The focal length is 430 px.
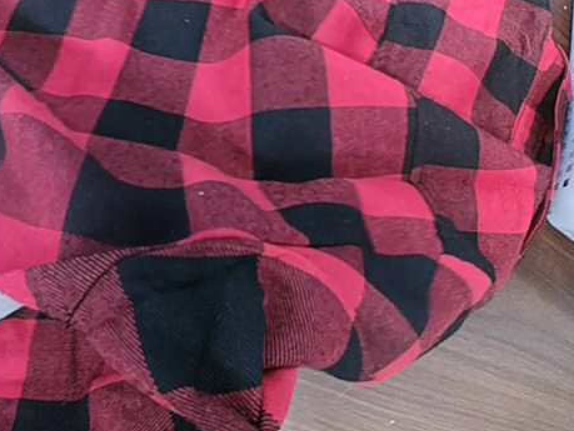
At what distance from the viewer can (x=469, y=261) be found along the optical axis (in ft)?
0.628

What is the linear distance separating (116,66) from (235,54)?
0.065 meters

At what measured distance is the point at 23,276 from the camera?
153mm

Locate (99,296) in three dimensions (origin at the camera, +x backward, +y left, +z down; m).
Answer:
(-0.143, 0.068, 0.030)

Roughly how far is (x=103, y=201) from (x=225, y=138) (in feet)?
0.233

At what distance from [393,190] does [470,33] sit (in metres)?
0.130

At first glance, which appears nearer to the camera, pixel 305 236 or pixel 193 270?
pixel 193 270

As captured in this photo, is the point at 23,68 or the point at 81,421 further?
the point at 23,68

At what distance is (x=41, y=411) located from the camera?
16.2 centimetres

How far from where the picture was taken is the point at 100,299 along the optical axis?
142mm

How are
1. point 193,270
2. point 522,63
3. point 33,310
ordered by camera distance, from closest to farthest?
point 193,270 < point 33,310 < point 522,63

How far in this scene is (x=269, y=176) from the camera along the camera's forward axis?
21.0cm

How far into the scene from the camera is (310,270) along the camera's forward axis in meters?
0.156

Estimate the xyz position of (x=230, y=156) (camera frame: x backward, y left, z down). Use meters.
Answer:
(-0.210, 0.028, -0.029)

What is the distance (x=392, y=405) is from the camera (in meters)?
0.235

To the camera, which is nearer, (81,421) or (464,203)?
(81,421)

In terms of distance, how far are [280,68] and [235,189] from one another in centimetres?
6.8

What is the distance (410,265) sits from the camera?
0.189 metres

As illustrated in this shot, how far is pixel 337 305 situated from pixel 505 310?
0.165 metres

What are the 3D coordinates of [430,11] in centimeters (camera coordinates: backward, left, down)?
(-23.7, -9.3, -12.8)

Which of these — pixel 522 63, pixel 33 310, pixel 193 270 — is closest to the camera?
pixel 193 270

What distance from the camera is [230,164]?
0.209 m

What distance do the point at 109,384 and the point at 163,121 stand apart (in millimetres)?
131
